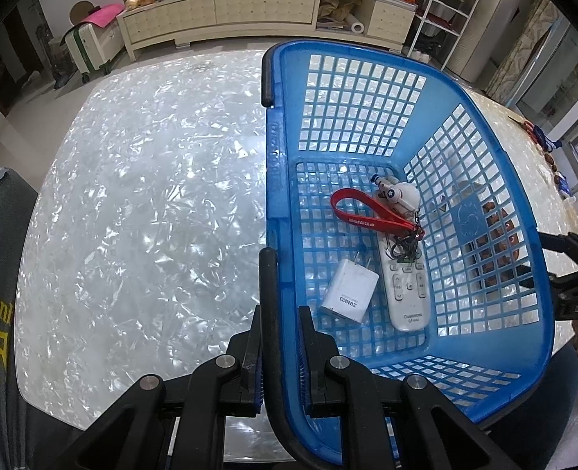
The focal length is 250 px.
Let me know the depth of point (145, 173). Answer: Roughly 10.4 in
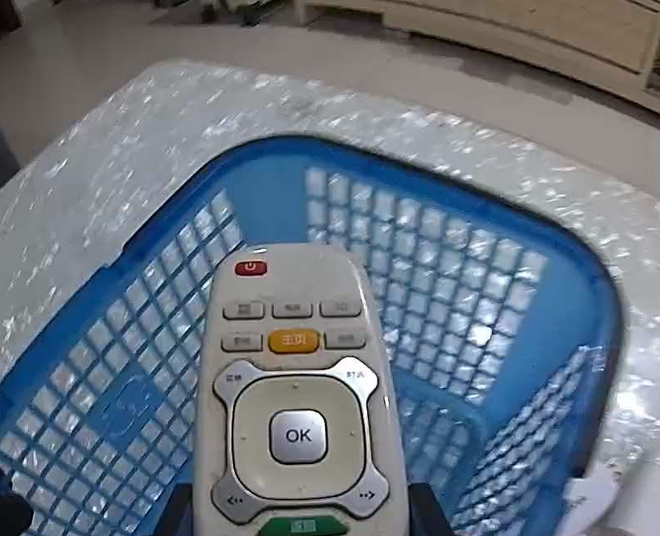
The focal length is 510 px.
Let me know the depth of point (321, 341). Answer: Roughly 4.9 in
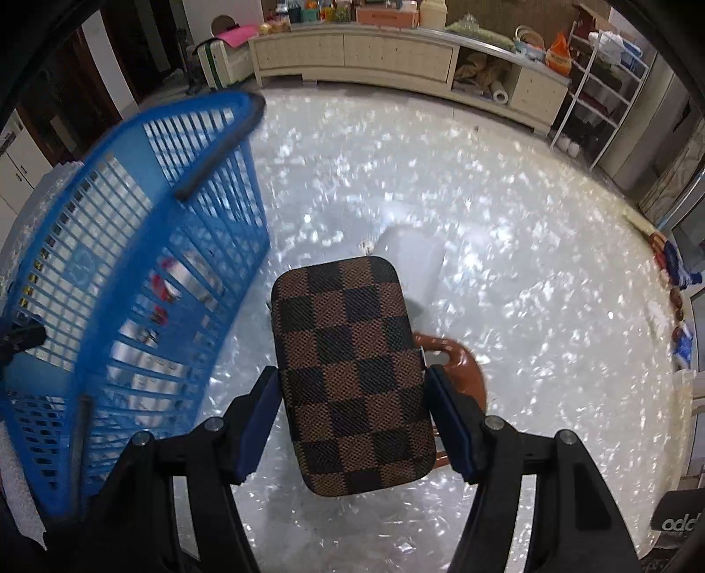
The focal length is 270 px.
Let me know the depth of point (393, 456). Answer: Roughly 4.0 in
